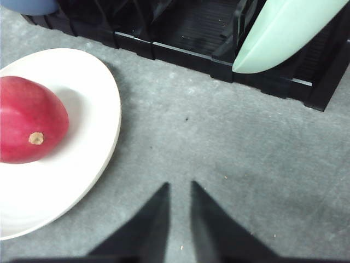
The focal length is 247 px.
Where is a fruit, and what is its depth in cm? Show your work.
Pixel: (29, 121)
Edge pixels: (34, 82), (34, 160)
Size in pixels = 160 - 82 = 78 px
Physical size ≈ 6.9 cm
Distance = focal length · physical size / size in pixels = 247 · 6.9 / 78 = 21.9 cm
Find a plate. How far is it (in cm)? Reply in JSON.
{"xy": [98, 109], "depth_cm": 26.2}
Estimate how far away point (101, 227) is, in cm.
21.0
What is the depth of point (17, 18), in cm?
36.8
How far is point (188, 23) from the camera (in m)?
0.279
